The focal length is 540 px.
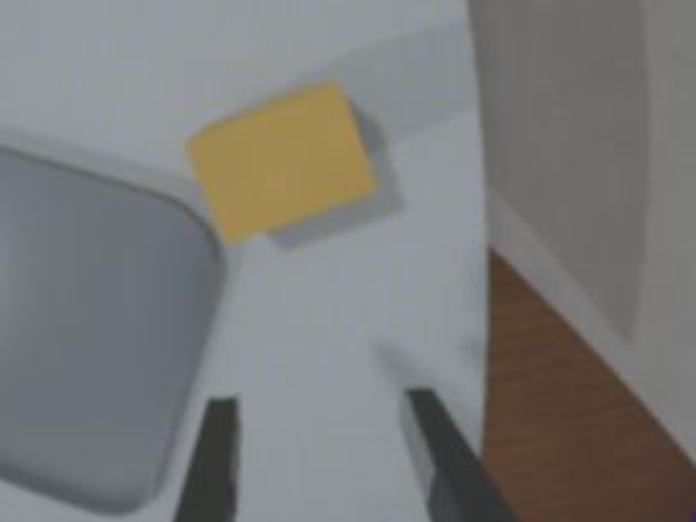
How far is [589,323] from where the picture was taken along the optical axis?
2.109 feet

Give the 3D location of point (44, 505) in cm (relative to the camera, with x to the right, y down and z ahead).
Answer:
(-19.1, 16.0, 28.0)

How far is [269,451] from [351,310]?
0.313 feet

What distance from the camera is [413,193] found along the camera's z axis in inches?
9.28

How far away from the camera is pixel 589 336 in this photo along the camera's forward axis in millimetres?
646

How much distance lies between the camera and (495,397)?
1.439m

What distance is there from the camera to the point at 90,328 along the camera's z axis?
0.775ft

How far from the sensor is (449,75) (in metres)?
0.219

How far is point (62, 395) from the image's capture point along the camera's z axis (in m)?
0.248

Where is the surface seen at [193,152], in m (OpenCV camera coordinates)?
(-0.050, -0.036, 0.167)

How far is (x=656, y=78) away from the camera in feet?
1.399
